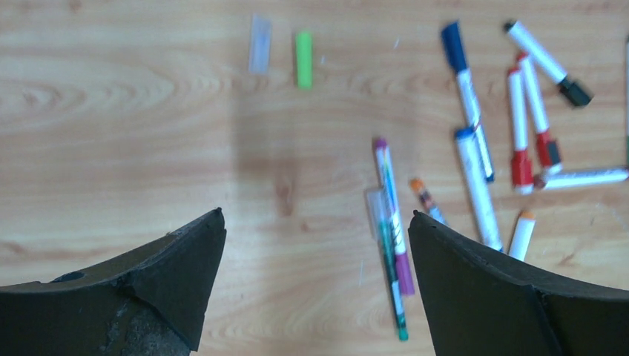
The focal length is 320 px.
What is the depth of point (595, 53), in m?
0.293
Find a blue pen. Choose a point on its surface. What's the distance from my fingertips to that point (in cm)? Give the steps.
Where the fingertips would meet: at (317, 218), depth ≈ 14.9 cm
Blue pen: at (451, 35), depth ≈ 26.4 cm
Forward = object depth - fingertip depth = 26.4 - 14.9 = 11.5 cm
Right of the fingertips ≈ 11.0 cm
Down from the fingertips ≈ -13.8 cm
Straight-line distance = √(forward² + right² + down²) = √(11.5² + 11.0² + (-13.8)²) = 21.1 cm
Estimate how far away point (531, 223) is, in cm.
29.0
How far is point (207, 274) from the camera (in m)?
0.126
